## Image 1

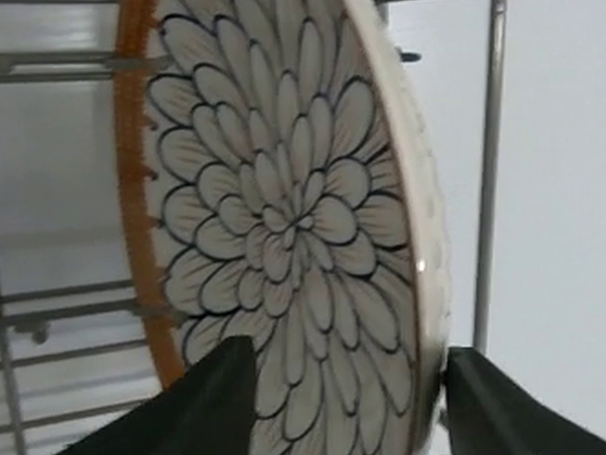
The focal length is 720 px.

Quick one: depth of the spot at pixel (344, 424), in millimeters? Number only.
185

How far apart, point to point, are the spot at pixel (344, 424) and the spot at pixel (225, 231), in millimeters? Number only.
83

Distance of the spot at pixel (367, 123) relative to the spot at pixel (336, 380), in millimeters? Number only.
69

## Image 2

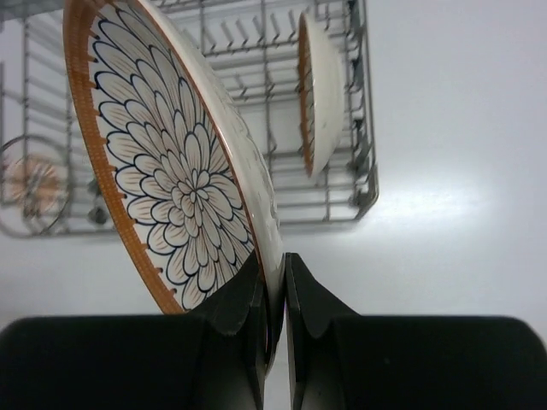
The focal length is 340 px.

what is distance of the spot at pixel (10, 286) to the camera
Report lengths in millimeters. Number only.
647

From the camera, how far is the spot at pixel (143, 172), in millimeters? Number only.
219

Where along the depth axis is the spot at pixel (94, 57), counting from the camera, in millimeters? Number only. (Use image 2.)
181

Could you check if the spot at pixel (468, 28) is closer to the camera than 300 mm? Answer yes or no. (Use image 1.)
No

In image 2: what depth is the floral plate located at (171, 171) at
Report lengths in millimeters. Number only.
211

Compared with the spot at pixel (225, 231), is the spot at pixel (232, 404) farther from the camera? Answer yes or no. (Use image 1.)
No

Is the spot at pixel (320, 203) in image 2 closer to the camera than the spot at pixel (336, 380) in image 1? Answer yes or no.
No

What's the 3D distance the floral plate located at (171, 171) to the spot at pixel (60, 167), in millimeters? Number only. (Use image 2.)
541

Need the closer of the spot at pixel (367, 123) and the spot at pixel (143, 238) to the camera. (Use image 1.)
spot at pixel (367, 123)

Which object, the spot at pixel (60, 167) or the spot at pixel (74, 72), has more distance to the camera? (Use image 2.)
spot at pixel (60, 167)

